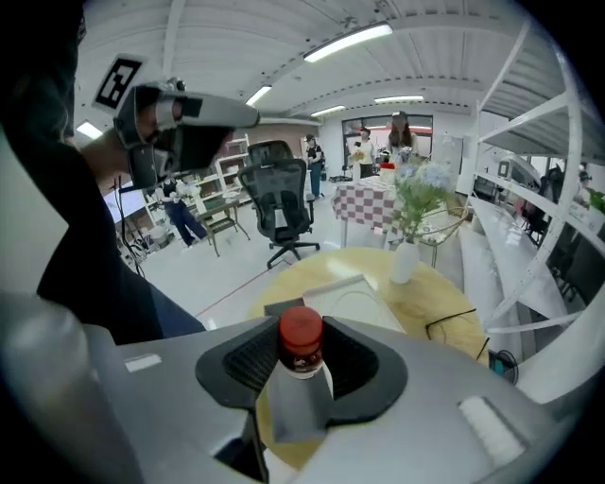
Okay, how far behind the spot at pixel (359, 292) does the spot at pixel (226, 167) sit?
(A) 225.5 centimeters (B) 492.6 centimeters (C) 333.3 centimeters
C
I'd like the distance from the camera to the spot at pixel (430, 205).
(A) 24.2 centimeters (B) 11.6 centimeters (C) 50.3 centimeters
A
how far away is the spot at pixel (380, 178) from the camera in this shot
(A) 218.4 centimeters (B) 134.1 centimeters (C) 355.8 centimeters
B
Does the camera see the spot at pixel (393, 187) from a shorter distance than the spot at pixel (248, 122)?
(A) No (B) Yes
A
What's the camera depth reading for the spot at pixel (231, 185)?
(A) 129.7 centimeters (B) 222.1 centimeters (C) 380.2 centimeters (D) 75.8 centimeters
C
